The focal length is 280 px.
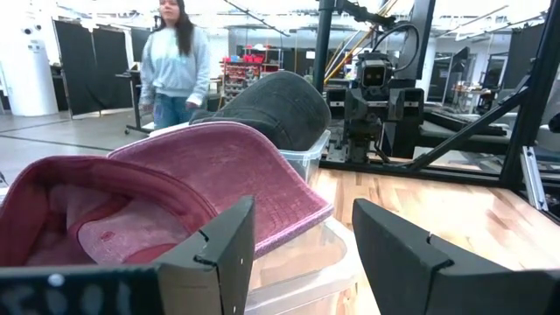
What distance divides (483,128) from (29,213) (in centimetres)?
84.9

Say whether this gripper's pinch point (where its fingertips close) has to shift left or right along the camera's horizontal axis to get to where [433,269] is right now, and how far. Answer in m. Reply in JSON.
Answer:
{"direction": "right", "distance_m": 0.023}

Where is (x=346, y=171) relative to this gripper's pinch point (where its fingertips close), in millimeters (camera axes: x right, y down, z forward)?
(146, 10, 588)

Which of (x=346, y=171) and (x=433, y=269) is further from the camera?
(x=346, y=171)

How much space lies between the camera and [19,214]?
0.203 meters

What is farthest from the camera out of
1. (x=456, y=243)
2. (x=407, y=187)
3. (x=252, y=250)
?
(x=407, y=187)

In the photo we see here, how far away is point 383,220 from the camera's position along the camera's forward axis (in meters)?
0.085

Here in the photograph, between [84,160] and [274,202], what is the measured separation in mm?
146

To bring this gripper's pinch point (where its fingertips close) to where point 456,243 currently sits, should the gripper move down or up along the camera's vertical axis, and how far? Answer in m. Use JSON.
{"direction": "down", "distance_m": 0.108}

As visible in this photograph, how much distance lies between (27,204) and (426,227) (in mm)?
505

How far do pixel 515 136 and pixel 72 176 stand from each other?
79.2cm

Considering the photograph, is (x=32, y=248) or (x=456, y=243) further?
(x=456, y=243)

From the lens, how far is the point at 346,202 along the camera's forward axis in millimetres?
546

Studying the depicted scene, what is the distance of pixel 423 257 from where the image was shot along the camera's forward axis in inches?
2.54

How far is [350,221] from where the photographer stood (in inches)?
18.77

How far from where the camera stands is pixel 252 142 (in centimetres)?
23.4

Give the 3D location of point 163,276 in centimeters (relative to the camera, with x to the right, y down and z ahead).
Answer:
(-1.5, 1.5, 3.6)

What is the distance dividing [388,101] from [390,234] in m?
0.539

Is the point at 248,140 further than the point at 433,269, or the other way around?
the point at 248,140

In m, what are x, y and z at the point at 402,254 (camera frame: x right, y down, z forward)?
(0.031, 0.024, 0.072)

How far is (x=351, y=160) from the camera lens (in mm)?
732

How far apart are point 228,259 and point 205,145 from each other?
0.587 ft

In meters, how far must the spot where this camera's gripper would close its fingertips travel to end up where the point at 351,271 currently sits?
0.062

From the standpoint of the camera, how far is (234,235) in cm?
7.2

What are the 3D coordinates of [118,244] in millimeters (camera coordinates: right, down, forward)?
(-113, 58, 193)

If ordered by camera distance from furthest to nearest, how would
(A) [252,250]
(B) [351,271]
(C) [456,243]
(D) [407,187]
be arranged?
(D) [407,187]
(C) [456,243]
(B) [351,271]
(A) [252,250]

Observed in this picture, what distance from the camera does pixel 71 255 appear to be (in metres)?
0.202
